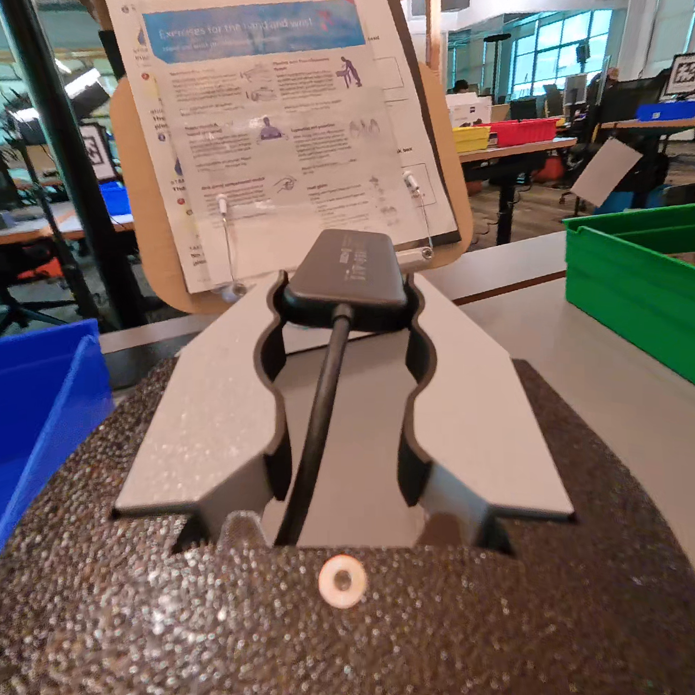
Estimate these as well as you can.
Let me know the depth of point <392, 387>. I need it in cm. Leave out the unit.
=> 37.6
Let me know the depth of point <214, 196>. I need it in cm. Leave out the unit.
=> 35.0
Let me know the depth of the green bin at <681, 306>. I need it in cm. Leave out the unit.
=> 32.6
Let me know the depth of point <111, 473>. I need it in cm. Leave out the unit.
=> 6.9
Let me know the depth of point <489, 378>. I need it in cm. Leave out the unit.
=> 8.9
Let me know the depth of point <86, 428>. I need it in cm. Leave out the unit.
=> 26.5
